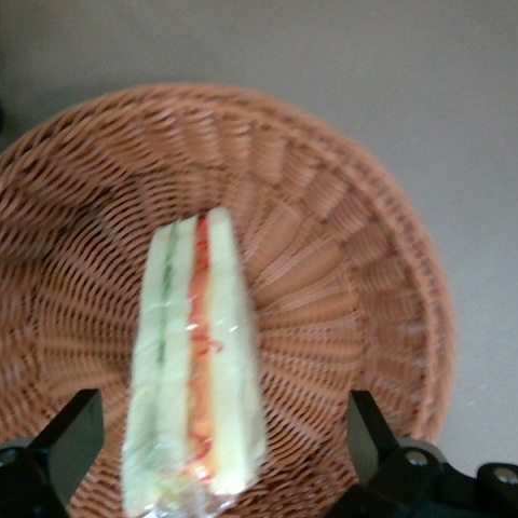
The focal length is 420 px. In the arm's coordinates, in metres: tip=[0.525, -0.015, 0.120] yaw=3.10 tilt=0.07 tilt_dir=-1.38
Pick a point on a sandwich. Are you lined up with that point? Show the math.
Sandwich: pixel (194, 356)
Going straight down, the gripper lands at: (232, 381)
Error right in the picture: about -0.017 m
Error up in the picture: about 0.008 m
Picture right, in the arm's axes = (cos(yaw), sin(yaw)) = (cos(3.10), sin(3.10)) = (-0.999, 0.042)
Picture up, in the arm's axes = (-sin(yaw), cos(yaw)) = (-0.042, -0.999)
Move = error right * picture right + error up * picture up = -0.017 * (-0.999, 0.042) + 0.008 * (-0.042, -0.999) = (0.017, -0.009) m
Goal = tip + move = (0.525, -0.015) + (0.017, -0.009) = (0.542, -0.024) m
Length of the move = sqrt(0.017^2 + (-0.009)^2) = 0.019 m
Lined up (within 0.02 m)? 0.019 < 0.02, so yes
